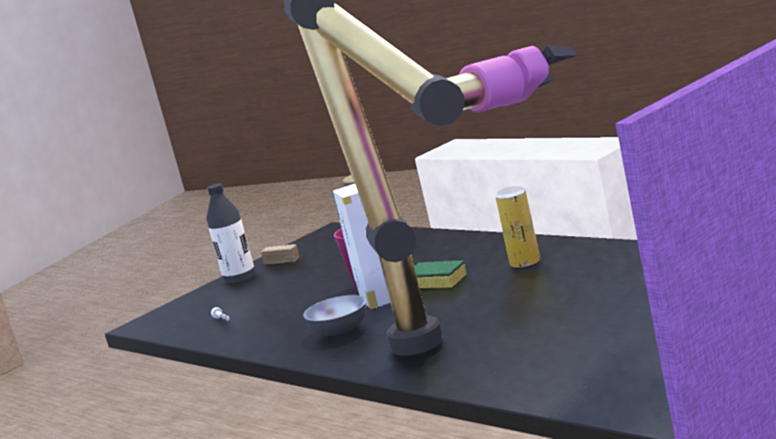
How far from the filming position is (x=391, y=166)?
21.657 ft

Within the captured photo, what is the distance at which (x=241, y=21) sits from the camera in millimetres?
6726

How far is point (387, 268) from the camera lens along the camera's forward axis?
6.160ft

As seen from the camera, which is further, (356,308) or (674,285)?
(356,308)

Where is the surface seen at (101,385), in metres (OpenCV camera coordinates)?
(-1.027, 0.595, 4.541)

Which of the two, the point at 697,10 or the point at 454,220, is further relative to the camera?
the point at 697,10

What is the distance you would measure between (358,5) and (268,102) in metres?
0.813

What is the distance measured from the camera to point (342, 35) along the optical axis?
1744mm

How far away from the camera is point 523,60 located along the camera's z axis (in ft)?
5.842

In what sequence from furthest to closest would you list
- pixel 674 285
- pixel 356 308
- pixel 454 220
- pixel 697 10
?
pixel 697 10 → pixel 454 220 → pixel 356 308 → pixel 674 285

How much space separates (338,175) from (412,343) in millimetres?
4919

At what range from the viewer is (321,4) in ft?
5.751

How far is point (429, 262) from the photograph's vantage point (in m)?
2.215

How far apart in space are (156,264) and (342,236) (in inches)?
150.15

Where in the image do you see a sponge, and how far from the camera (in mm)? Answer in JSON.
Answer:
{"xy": [439, 273], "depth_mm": 2148}

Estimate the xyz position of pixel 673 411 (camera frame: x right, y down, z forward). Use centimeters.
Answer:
(32.2, 21.6, 143.1)

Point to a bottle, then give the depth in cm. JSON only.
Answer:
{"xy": [228, 237], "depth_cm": 244.6}

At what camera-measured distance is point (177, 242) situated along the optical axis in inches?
245.54

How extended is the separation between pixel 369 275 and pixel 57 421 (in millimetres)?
2509
